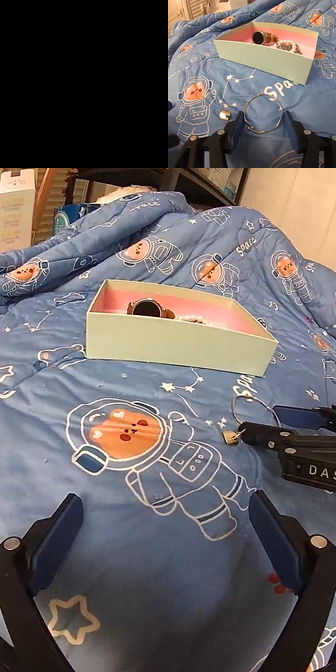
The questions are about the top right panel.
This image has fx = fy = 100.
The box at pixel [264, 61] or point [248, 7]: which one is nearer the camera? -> I'd say the box at pixel [264, 61].
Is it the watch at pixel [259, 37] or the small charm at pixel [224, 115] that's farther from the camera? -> The watch is more distant.
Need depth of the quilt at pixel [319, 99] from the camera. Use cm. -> I'd say 11.3 cm.
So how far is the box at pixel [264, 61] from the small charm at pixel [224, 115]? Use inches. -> 3.9 in
